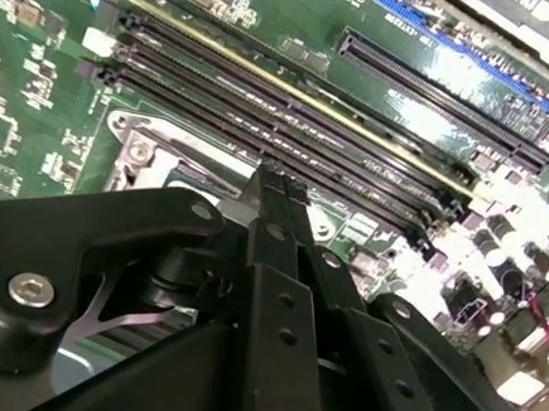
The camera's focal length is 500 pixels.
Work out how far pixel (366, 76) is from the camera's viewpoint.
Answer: 187 millimetres
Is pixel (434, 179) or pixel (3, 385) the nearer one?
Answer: pixel (3, 385)
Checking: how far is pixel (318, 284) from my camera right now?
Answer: 113 millimetres
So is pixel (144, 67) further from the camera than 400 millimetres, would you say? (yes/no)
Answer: no
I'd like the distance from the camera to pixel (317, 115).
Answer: 191 millimetres
